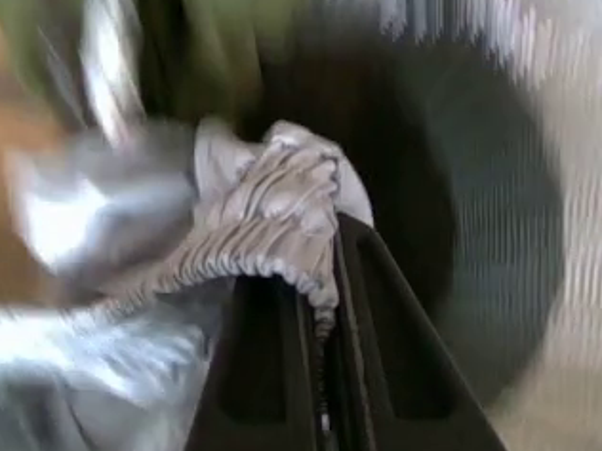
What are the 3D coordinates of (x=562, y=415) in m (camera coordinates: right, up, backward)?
(0.157, -0.115, -0.378)

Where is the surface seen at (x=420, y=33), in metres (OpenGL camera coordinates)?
(0.093, 0.151, -0.504)

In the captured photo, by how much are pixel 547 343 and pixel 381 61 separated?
0.278 m

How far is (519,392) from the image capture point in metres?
0.425

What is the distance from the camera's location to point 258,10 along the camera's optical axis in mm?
277

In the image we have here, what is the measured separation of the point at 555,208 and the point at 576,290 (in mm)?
60

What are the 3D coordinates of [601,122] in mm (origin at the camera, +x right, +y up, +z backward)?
(184, 63, -397)

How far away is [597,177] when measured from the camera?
403 mm

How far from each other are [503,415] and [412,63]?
0.950 ft

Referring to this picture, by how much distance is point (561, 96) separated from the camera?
1.391 ft

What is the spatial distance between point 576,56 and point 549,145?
65 mm

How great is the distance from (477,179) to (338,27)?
0.589 feet

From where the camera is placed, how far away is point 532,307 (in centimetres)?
45.2

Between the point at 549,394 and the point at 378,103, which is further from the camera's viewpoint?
the point at 378,103

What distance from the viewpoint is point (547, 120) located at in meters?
0.441

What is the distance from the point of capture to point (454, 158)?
1.810ft

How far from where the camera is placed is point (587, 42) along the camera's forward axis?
392 mm

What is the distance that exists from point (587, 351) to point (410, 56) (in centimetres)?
27.4

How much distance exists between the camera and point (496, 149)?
0.500 metres
